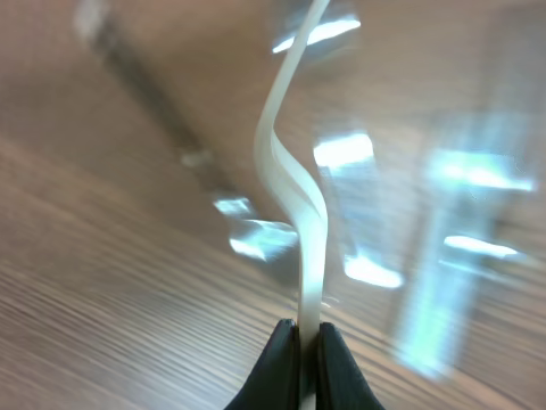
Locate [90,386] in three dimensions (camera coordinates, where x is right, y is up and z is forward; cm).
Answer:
(-10.7, -10.7, 22.8)

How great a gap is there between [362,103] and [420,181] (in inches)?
2.14

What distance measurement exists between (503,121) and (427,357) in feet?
0.475

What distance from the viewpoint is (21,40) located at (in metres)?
0.202

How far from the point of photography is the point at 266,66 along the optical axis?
0.644 ft

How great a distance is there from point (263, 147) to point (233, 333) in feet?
0.356

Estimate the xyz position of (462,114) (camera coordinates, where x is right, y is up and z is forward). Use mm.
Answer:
(104, 50, 194)

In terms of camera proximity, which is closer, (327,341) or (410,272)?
(327,341)

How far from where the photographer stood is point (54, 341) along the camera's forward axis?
225 millimetres

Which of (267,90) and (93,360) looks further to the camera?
(93,360)

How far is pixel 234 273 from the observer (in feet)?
0.701

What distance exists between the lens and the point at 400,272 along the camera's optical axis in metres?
0.209

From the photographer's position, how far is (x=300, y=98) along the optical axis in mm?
198

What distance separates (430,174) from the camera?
0.655 feet

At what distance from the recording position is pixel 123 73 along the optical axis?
0.201 metres

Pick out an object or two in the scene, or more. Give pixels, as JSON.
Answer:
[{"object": "thin white strip", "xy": [311, 262]}]

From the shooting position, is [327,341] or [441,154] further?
[441,154]

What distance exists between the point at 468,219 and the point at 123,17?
0.215 meters
